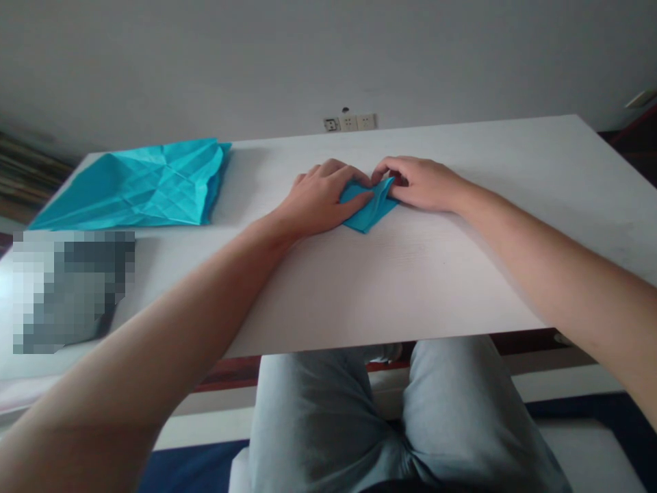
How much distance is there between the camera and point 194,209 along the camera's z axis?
1.127ft

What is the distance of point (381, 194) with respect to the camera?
0.268 m

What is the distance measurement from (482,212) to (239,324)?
0.297 meters

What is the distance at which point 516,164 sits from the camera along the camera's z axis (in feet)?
0.913

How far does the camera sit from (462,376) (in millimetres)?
290

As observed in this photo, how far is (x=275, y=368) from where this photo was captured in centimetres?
39.5

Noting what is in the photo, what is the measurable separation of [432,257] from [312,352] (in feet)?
1.077

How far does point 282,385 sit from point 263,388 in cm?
4.5

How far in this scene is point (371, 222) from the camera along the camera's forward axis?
27.1cm

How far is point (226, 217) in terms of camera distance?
0.339 meters

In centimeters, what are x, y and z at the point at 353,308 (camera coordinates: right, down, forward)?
(2.8, 8.8, 22.4)

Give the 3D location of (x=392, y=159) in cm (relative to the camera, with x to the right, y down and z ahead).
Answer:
(8.4, -14.9, 26.7)

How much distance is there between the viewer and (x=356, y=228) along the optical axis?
272mm

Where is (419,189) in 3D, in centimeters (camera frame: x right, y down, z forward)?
(11.0, -9.2, 24.2)

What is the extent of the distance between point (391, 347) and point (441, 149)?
2.425 ft

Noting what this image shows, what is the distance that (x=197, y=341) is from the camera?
0.735ft

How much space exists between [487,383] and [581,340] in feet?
0.717
